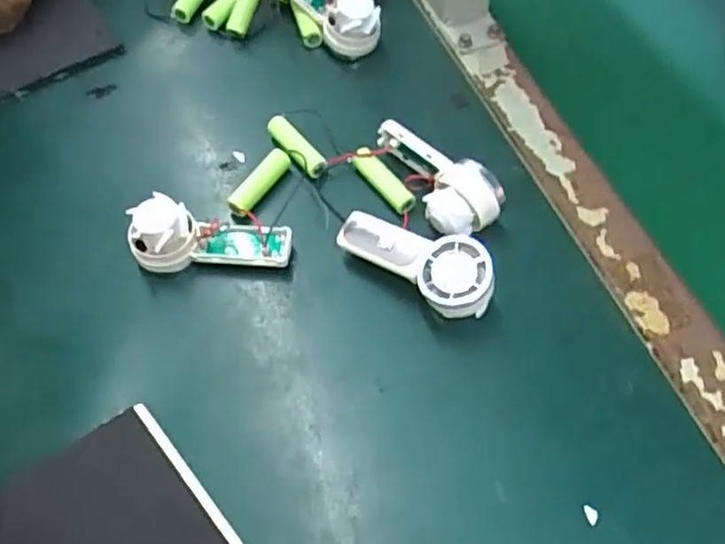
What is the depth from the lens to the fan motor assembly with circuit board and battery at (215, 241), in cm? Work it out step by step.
Edge pixels: (143, 269), (323, 158)
Physical size across the line of sight ~ 12.6 cm
Apparent size = sqrt((323 - 143)**2 + (269 - 158)**2) = 211 px
Focal length ~ 690 px
Depth = focal length * physical size / apparent size = 690 * 12.6 / 211 = 41.2 cm
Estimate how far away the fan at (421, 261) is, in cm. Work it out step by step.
Edge pixels: (351, 212), (489, 305)
Physical size across the line of sight ~ 9.5 cm
Apparent size = sqrt((489 - 351)**2 + (305 - 212)**2) = 166 px
Depth = focal length * physical size / apparent size = 690 * 9.5 / 166 = 39.5 cm
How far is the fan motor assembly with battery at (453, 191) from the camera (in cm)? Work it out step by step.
Edge pixels: (392, 119), (469, 234)
Physical size across the line of sight ~ 8.4 cm
Apparent size = sqrt((469 - 392)**2 + (234 - 119)**2) = 138 px
Depth = focal length * physical size / apparent size = 690 * 8.4 / 138 = 42.0 cm
